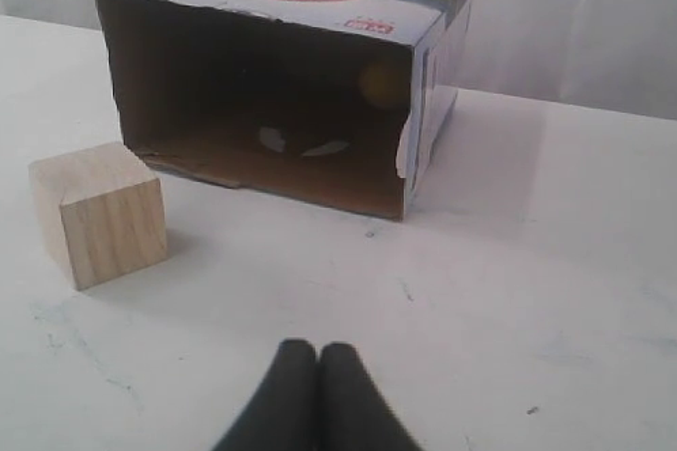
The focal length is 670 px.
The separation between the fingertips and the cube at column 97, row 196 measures 29.3 cm.
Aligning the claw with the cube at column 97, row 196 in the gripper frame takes 12.1 cm left and 5.1 cm down.
